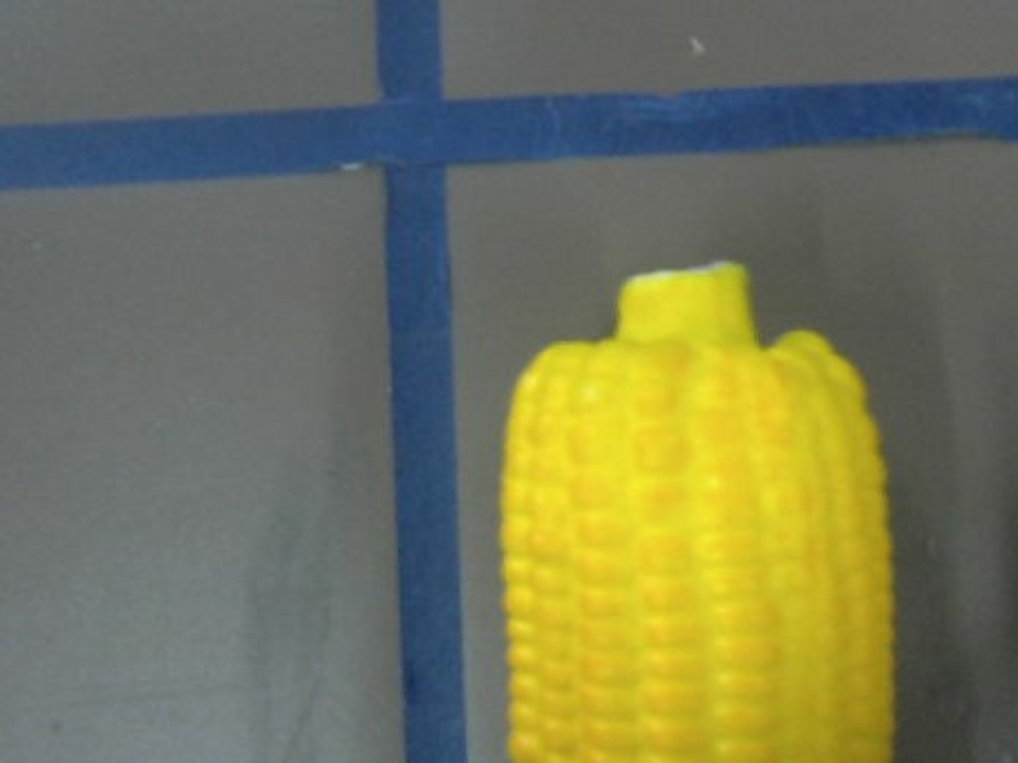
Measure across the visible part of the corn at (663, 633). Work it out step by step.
Real size ≈ 4.8 cm
Opposite edges: (509, 633), (891, 633)
Apparent size = 891 − 509 = 382 px
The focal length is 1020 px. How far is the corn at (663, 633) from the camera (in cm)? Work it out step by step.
Depth = focal length × real size / apparent size = 1020 × 4.8 / 382 = 12.8 cm
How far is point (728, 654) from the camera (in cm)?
11.9
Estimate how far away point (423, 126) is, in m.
0.16
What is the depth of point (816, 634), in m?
0.12
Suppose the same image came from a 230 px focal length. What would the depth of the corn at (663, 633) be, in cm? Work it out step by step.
Depth = focal length × real size / apparent size = 230 × 4.8 / 382 = 2.9 cm
